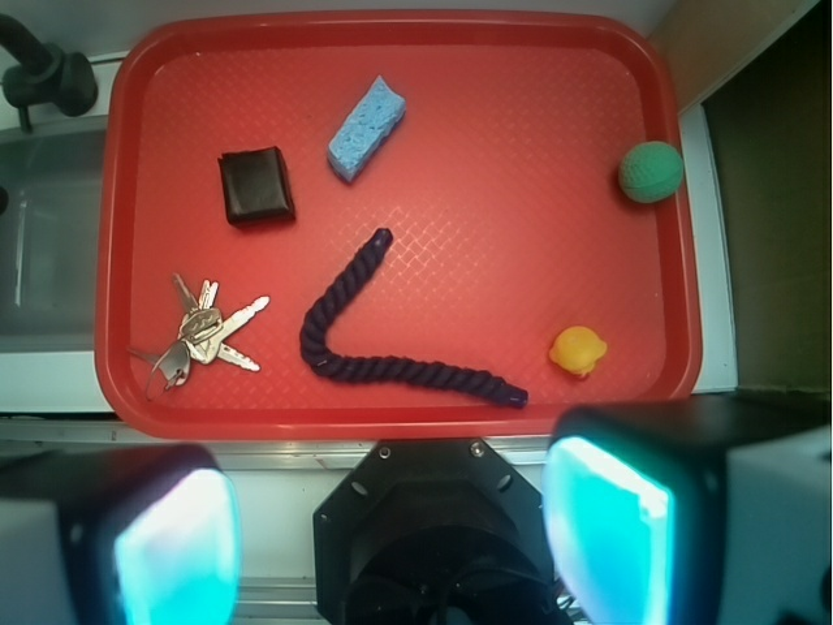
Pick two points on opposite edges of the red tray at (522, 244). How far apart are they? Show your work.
True size ~ 40.7 cm
Edges: (102, 225), (689, 225)
Size in the image = 689 - 102 = 587 px
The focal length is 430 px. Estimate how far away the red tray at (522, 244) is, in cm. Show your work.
Depth = focal length * true size / size in the image = 430 * 40.7 / 587 = 29.8 cm
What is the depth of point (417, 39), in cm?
30.9
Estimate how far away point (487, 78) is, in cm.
31.1
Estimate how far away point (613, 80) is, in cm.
31.1
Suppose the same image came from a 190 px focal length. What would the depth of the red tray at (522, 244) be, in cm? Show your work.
Depth = focal length * true size / size in the image = 190 * 40.7 / 587 = 13.2 cm
